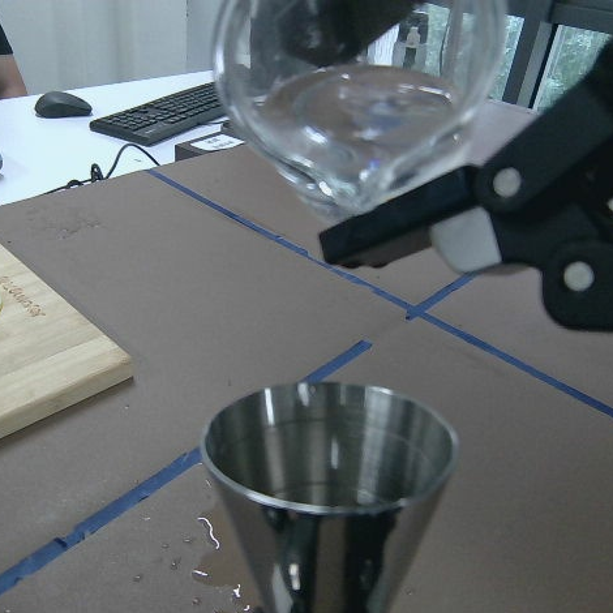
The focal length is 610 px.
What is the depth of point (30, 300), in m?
0.470
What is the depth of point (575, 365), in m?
0.490
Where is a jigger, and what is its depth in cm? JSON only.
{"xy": [331, 472], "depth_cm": 15.9}
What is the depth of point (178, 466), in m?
0.369
